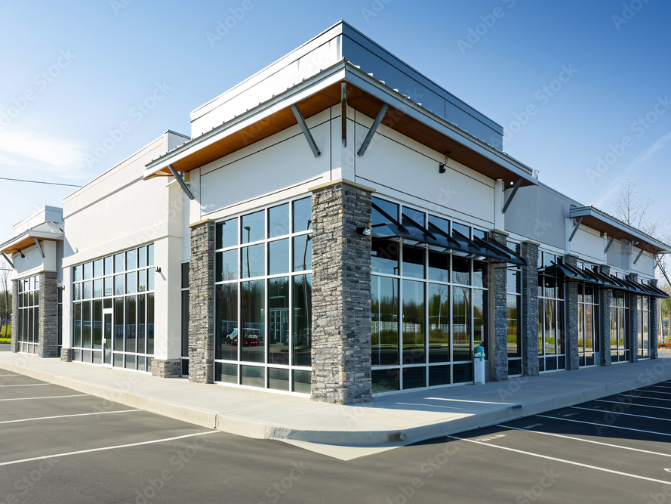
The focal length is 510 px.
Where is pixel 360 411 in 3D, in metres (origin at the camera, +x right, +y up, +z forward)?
(0.49, -3.13, 10.03)

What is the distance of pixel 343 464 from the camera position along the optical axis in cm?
705

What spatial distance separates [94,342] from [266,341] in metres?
11.9

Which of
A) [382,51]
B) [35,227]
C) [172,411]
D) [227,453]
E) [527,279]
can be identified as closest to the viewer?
[227,453]

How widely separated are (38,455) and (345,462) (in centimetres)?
440

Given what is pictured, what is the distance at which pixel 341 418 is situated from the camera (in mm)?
9293

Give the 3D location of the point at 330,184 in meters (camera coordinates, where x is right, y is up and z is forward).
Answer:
(-0.10, 1.50, 11.35)

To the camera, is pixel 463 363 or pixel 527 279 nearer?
pixel 463 363

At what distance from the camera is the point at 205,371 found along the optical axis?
48.6 feet

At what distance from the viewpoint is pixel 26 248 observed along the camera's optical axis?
2975 cm

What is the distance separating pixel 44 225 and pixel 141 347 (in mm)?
12921

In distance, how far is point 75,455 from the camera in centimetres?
728

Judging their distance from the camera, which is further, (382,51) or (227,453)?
(382,51)

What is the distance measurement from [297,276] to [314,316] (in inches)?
49.2

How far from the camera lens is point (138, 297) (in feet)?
60.8

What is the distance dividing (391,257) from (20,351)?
1105 inches

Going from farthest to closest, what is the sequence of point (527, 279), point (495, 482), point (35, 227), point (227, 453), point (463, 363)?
1. point (35, 227)
2. point (527, 279)
3. point (463, 363)
4. point (227, 453)
5. point (495, 482)

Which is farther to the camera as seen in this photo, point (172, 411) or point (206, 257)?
point (206, 257)

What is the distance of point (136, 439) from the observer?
841 centimetres

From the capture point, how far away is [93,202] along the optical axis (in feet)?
74.5

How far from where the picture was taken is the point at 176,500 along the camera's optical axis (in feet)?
17.9

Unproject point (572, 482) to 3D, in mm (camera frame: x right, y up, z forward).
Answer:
(2939, -2855, 6380)

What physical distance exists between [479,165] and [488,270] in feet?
10.9
